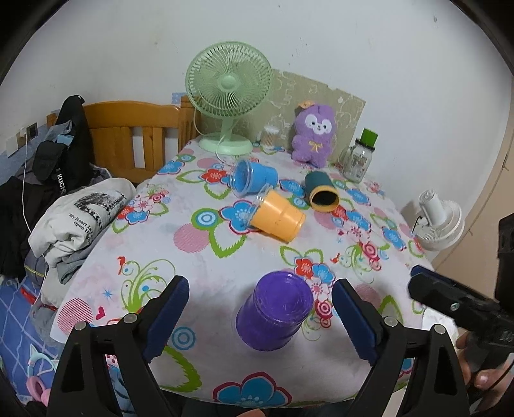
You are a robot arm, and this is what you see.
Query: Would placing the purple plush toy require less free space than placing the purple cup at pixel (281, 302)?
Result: no
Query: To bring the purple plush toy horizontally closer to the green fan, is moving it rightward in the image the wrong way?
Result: yes
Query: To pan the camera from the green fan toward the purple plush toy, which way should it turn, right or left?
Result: right
